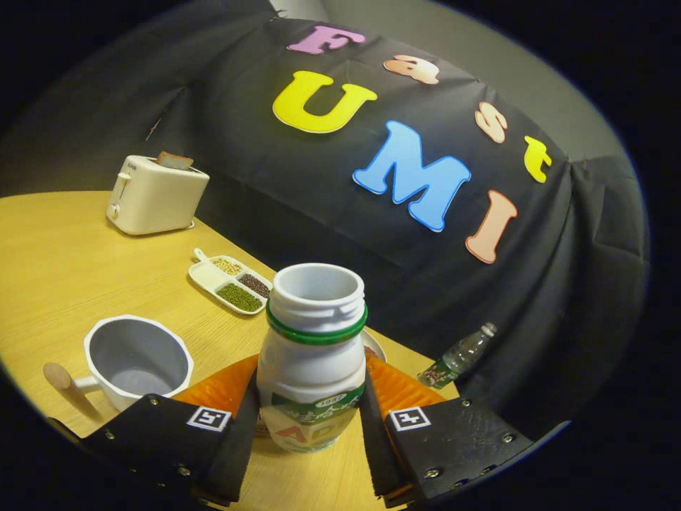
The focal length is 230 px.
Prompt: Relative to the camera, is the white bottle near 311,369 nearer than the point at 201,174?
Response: Yes.

